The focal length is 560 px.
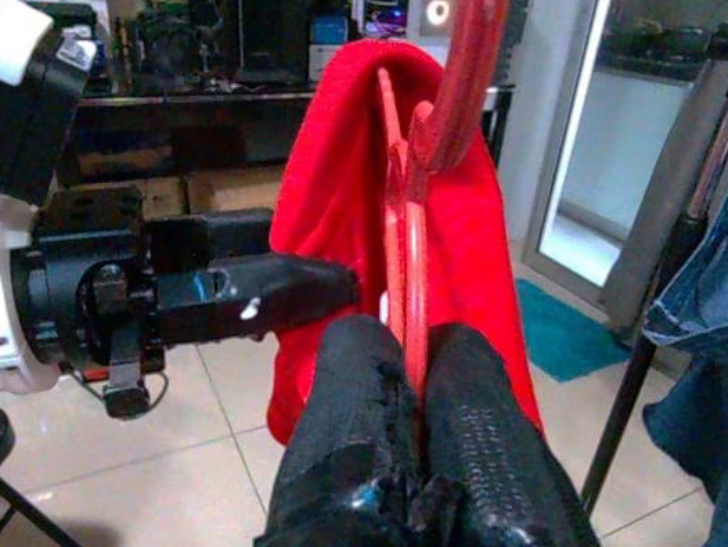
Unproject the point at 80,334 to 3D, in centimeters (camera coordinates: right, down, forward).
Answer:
(-8.2, 1.8, 16.0)

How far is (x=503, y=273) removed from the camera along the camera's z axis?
0.164 metres

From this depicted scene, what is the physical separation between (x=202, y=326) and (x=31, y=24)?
3.61 inches

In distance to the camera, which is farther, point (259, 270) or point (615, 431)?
point (615, 431)

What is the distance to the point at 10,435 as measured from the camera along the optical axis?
31.58 inches

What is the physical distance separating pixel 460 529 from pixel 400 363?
23mm

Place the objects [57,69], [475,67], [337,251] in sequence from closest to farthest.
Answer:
[475,67] < [57,69] < [337,251]

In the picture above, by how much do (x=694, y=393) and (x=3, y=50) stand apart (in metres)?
0.700

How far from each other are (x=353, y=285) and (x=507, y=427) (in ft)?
0.395

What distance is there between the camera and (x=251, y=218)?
0.209 m

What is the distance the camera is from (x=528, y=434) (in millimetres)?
67

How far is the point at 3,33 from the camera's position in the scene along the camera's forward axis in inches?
4.98

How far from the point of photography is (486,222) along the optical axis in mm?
167

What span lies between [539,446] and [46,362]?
0.508 ft

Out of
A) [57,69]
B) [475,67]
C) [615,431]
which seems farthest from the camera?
[615,431]

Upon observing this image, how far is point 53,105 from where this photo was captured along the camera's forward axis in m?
0.133

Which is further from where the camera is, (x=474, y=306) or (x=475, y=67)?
(x=474, y=306)

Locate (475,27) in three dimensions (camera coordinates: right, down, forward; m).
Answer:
(0.012, -0.026, 0.060)

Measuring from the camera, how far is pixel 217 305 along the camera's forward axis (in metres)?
0.174

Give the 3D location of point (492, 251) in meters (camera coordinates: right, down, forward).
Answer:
(0.038, -0.006, 0.165)

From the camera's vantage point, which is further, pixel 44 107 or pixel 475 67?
pixel 44 107

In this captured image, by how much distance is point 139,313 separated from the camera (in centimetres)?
16.9
